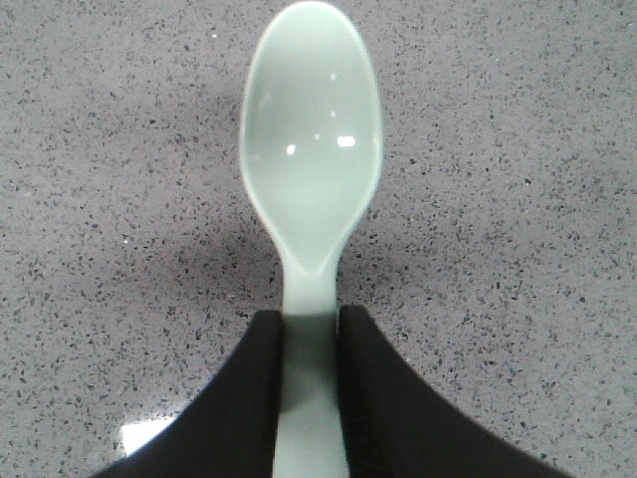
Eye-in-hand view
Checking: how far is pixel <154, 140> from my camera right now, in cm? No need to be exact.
27
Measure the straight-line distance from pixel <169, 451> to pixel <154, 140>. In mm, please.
229
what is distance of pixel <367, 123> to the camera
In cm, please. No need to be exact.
14
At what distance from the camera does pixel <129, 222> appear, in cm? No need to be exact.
26
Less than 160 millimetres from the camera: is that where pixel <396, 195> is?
no
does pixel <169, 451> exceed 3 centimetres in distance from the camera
yes
